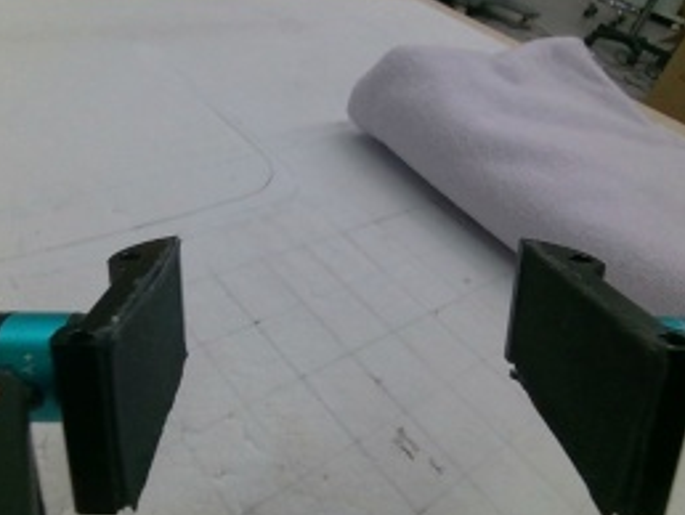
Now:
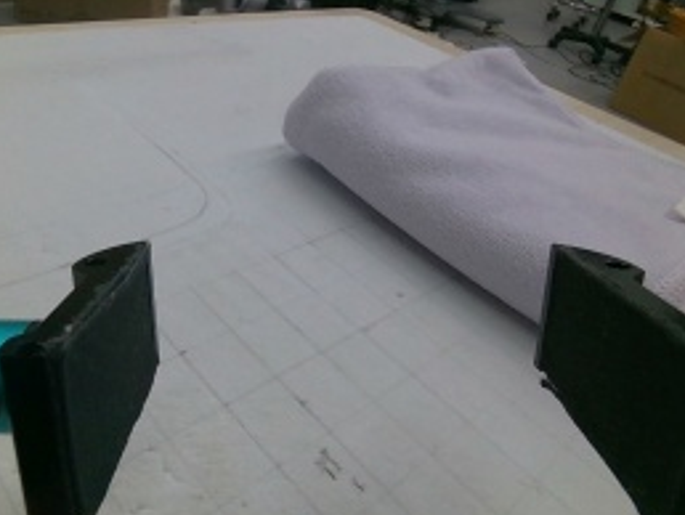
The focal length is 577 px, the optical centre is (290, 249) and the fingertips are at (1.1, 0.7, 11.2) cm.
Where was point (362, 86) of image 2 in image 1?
[434, 66]
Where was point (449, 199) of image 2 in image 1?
[523, 187]
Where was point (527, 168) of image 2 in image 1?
[601, 161]
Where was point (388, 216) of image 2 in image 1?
[455, 200]
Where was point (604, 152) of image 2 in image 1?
[674, 151]
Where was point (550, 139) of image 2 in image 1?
[620, 134]
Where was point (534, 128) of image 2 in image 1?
[604, 122]
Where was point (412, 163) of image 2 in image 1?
[486, 148]
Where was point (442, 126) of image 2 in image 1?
[514, 112]
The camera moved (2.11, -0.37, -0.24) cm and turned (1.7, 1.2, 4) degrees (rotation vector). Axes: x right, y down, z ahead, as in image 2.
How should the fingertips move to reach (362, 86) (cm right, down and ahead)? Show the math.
Same point in image 1: (434, 66)
Lens distortion: small
With the camera's turn undone = (434, 66) rotated by (-1.7, -1.2, -4) degrees = (408, 76)
Disparity in x = 408 - 362 = 46 px
Pixels from centre = 408 - 290 = 118 px
Depth = (focal length * move right - pixels from centre * move ahead) / disparity = (577 * 2.11 - 118 * (-0.24)) / 46 = (1217.47 - (-28.32)) / 46 = 1245.79 / 46 = 27.1 cm
Right of the camera = (x - centre x) * depth / focal length = (362 - 290) * 27.1 / 577 = 3.4 cm
Down from the camera = (y - centre y) * depth / focal length = (86 - 249) * 27.1 / 577 = -7.7 cm
From the fingertips = (right, down, depth) - fingertips = (3.4, -7.7, 27.1) - (1.1, 0.7, 11.2) = (2.3, -8.4, 15.9) cm
Would closing now pinch that exact spot? no
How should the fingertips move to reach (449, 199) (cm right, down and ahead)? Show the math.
Same point in image 1: (523, 187)
Lens distortion: small
With the camera's turn undone = (523, 187) rotated by (-1.7, -1.2, -4) degrees = (504, 189)
Disparity in x = 504 - 449 = 55 px
Pixels from centre = 504 - 290 = 214 px
Depth = (focal length * move right - pixels from centre * move ahead) / disparity = (577 * 2.11 - 214 * (-0.24)) / 55 = (1217.47 - (-51.36)) / 55 = 1268.83 / 55 = 23.1 cm
Right of the camera = (x - centre x) * depth / focal length = (449 - 290) * 23.1 / 577 = 6.4 cm
Down from the camera = (y - centre y) * depth / focal length = (199 - 249) * 23.1 / 577 = -2.0 cm
From the fingertips = (right, down, depth) - fingertips = (6.4, -2.0, 23.1) - (1.1, 0.7, 11.2) = (5.3, -2.7, 11.9) cm
Would closing now pinch that exact spot? no
